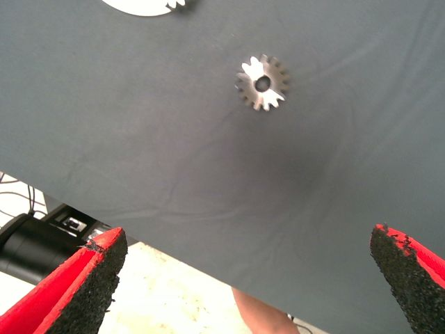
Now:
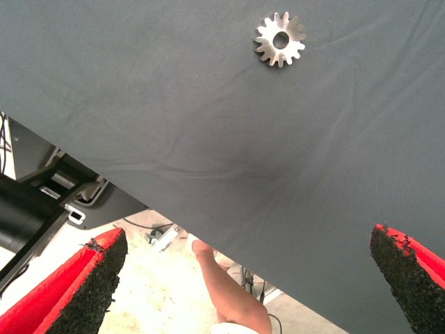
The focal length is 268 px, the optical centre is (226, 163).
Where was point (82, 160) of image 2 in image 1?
[87, 212]
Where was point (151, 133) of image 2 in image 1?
[148, 182]
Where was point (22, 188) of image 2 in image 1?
[46, 228]
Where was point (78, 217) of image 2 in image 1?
hidden
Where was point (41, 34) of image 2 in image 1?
[33, 104]
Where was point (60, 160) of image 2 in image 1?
hidden
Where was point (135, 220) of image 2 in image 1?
hidden
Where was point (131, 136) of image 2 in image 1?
[130, 186]
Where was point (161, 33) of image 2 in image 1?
[144, 87]
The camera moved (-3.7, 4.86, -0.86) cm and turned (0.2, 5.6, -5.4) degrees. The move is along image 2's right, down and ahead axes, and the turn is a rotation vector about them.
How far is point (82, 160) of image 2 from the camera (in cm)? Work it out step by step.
Same point in image 1: (87, 212)
Lens distortion: small
With the camera's turn undone = (87, 212) rotated by (-0.2, -5.6, 5.4) degrees = (47, 201)
Shift in y = 201 - 160 = 41 px
Pixels from centre = 201 - 163 = 38 px
Depth = (focal length · move down - pixels from centre · move ahead) / shift = (268 · 4.86 - 38 · (-0.86)) / 41 = (1302.48 - (-32.68)) / 41 = 1335.16 / 41 = 32.6 cm
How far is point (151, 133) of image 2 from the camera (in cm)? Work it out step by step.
Same point in image 1: (148, 182)
Lens distortion: small
With the camera's turn undone = (148, 182) rotated by (-0.2, -5.6, 5.4) degrees = (117, 175)
Shift in y = 175 - 133 = 42 px
Pixels from centre = 175 - 163 = 12 px
Depth = (focal length · move down - pixels from centre · move ahead) / shift = (268 · 4.86 - 12 · (-0.86)) / 42 = (1302.48 - (-10.32)) / 42 = 1312.8 / 42 = 31.3 cm
